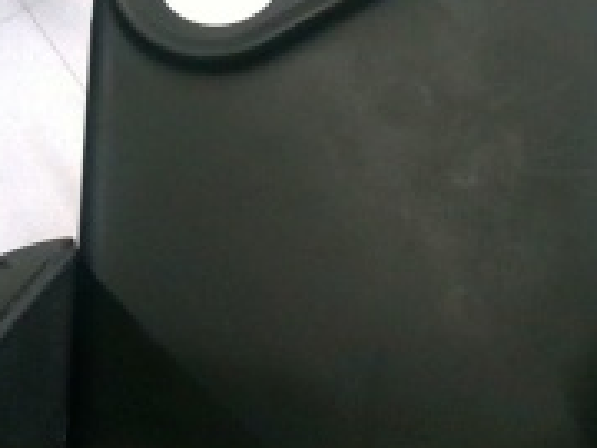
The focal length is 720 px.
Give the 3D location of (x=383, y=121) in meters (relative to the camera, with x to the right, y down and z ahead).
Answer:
(0.010, -0.012, 0.084)

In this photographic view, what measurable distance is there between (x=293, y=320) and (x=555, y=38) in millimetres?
46

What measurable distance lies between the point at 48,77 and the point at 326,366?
0.731 feet

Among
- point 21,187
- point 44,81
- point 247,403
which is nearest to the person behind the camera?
point 247,403

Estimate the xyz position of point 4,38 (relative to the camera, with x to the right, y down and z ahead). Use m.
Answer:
(-0.114, -0.072, 0.281)

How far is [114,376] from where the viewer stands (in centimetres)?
8.0

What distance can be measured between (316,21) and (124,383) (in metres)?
0.05

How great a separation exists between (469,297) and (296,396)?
0.02 m

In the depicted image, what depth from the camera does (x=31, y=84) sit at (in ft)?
0.88

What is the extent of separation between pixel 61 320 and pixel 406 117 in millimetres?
45

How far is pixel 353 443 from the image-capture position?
7.9 centimetres

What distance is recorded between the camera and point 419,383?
0.08 m

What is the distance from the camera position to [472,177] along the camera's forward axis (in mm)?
83

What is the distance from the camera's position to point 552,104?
0.278ft

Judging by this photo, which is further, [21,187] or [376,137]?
[21,187]

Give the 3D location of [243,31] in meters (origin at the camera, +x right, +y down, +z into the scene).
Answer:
(-0.006, -0.022, 0.085)

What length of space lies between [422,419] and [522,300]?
17 mm

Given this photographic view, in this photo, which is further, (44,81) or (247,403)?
(44,81)

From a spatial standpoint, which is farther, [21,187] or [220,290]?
[21,187]

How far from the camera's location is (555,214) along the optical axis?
82 mm

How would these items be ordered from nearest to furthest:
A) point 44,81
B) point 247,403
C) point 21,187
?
point 247,403, point 21,187, point 44,81

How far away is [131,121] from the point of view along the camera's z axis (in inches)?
3.34

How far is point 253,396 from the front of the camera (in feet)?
0.26
